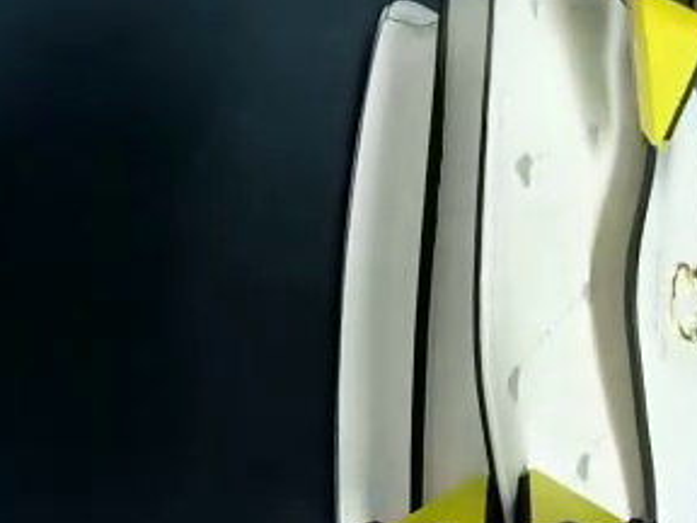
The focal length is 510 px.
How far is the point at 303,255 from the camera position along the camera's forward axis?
0.145m

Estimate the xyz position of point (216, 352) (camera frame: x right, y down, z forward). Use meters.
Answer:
(-0.035, 0.023, 0.130)

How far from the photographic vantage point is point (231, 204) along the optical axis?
0.450ft

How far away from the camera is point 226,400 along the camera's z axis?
0.424 feet

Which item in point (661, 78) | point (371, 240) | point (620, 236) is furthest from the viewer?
point (371, 240)

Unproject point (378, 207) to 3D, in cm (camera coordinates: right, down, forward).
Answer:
(0.9, -1.6, 15.4)

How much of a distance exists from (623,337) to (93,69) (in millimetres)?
165

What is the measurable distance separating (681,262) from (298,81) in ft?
0.439

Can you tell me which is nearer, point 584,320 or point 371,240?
point 584,320

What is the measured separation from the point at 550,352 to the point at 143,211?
0.355 ft

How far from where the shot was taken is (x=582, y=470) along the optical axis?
0.112m

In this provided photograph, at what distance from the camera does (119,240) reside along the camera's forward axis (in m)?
0.123

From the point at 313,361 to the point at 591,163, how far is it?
95 millimetres

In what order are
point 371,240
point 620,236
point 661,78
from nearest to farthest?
point 661,78 → point 620,236 → point 371,240

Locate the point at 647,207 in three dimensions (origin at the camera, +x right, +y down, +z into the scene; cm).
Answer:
(8.5, -1.7, 12.9)

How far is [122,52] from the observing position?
0.417ft

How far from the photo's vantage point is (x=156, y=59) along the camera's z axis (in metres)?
0.131

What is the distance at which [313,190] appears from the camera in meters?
0.149

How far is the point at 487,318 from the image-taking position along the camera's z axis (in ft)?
0.349

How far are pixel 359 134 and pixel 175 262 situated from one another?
0.222ft

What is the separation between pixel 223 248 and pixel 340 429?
0.192ft

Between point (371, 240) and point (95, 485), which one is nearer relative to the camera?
point (95, 485)
